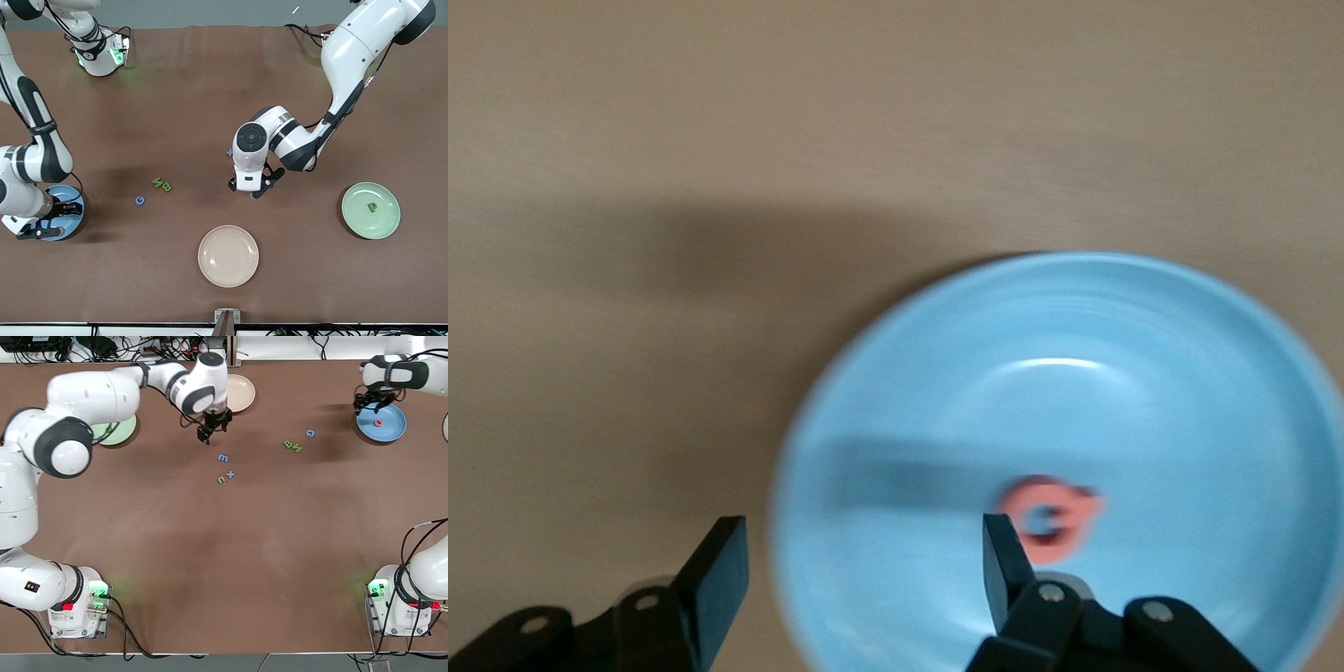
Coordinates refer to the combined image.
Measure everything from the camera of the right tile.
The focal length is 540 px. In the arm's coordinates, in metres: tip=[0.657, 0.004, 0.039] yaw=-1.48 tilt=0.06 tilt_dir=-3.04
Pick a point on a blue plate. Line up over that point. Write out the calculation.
Blue plate: at (1078, 364)
Where the gripper would land: (868, 486)
Gap right in the image ~ 0.076 m
Gap up in the image ~ 0.043 m
Image right, in the arm's axes = (cos(yaw), sin(yaw)) = (cos(-1.48), sin(-1.48)) = (0.091, -0.996)
Image up, in the arm's axes = (-sin(yaw), cos(yaw)) = (0.996, 0.091)
Move = gap right * image right + gap up * image up = 0.076 * (0.091, -0.996) + 0.043 * (0.996, 0.091) = (0.050, -0.072) m
Target = tip + move = (0.657, 0.004) + (0.050, -0.072) = (0.707, -0.068) m
Length of the move = sqrt(0.050**2 + (-0.072)**2) = 0.088 m
Lined up before the move (within 0.02 m)? 0.088 >= 0.02, so no
